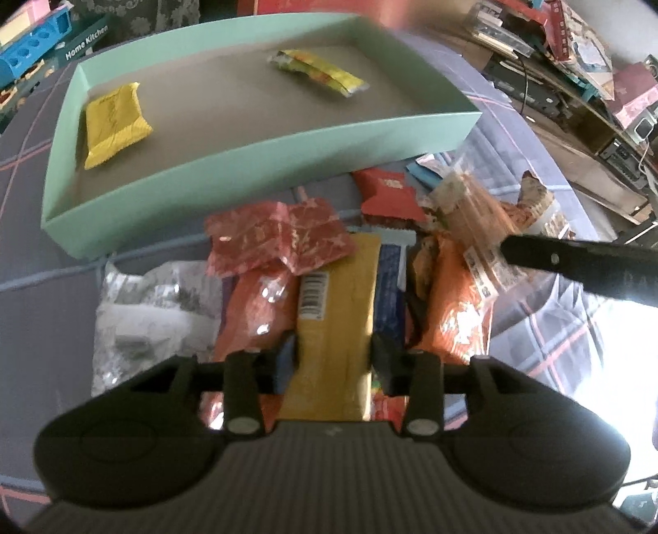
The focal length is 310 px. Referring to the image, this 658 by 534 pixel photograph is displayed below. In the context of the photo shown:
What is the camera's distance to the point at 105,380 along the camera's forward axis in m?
0.131

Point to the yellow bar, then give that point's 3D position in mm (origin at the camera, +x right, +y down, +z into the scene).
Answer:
[333, 325], at (1, 29, 143)

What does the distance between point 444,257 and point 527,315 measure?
0.114m

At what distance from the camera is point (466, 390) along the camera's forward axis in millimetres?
84

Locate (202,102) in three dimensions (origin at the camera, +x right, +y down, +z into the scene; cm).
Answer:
(-13.1, -16.2, 25.6)

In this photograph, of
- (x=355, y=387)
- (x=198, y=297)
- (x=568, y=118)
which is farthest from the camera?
(x=568, y=118)

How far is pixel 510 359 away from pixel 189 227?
0.266 meters

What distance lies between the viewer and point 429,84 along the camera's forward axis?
0.294m

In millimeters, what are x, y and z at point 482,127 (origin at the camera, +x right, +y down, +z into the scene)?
(198, -180, 340)

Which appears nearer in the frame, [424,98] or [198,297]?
[198,297]

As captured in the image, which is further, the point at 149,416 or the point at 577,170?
the point at 577,170

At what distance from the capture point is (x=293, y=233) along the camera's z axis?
6.29 inches

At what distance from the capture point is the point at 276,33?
0.998 ft

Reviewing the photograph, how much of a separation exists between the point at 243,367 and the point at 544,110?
119.9cm

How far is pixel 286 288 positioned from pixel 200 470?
111 mm

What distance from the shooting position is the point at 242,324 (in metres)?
0.137

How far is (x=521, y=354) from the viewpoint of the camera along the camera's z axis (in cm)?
21.0

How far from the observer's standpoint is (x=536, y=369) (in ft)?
0.674
